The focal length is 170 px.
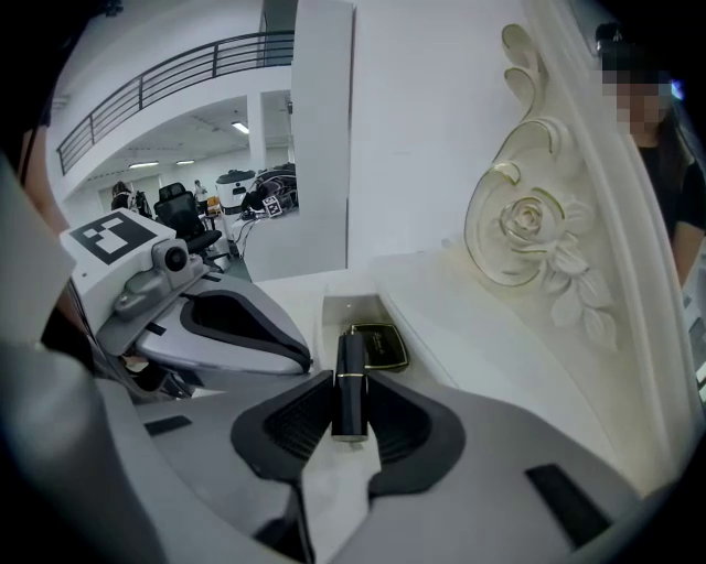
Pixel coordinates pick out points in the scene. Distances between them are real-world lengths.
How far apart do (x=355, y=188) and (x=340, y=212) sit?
171 mm

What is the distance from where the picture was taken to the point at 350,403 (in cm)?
9.4

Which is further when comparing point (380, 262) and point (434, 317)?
point (380, 262)

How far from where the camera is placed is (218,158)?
2.790 m

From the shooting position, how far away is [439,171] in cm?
24.8

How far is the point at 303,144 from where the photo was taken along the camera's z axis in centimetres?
58.2

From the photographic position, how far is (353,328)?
21.0cm

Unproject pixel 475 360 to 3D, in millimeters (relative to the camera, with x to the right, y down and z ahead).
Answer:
(97, 58, 108)

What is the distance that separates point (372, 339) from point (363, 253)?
55.2cm

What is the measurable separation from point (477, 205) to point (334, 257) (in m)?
0.824

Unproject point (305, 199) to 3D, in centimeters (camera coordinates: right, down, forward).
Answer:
(-23.0, -42.0, 73.0)

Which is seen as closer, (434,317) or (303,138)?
(434,317)

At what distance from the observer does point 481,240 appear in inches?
6.72

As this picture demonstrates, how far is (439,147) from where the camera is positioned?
9.06 inches

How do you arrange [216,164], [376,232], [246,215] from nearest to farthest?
[376,232], [246,215], [216,164]

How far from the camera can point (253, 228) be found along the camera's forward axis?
720mm

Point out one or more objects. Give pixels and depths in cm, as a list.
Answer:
- black lipstick (351, 379): 10.3 cm
- dark compact (382, 344): 19.4 cm
- small drawer (346, 306): 21.3 cm

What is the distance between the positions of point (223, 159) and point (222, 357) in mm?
5204
